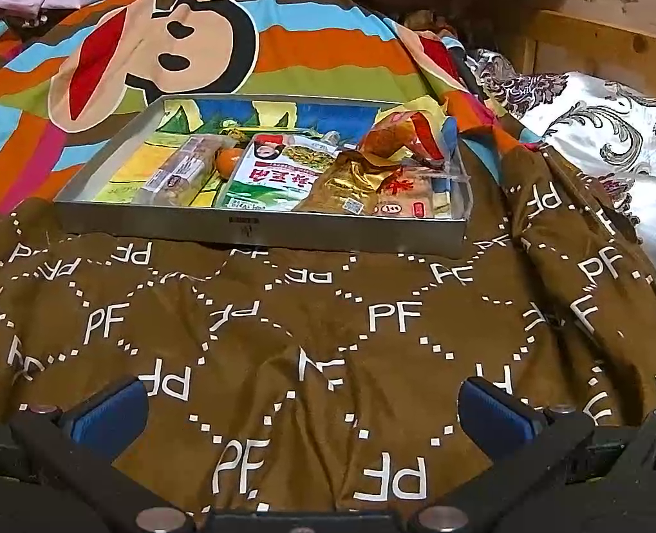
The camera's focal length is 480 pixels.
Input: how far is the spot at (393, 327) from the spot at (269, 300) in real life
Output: approximately 8 cm
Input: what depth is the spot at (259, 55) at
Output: approximately 62 cm
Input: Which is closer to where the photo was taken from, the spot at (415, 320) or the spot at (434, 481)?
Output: the spot at (434, 481)
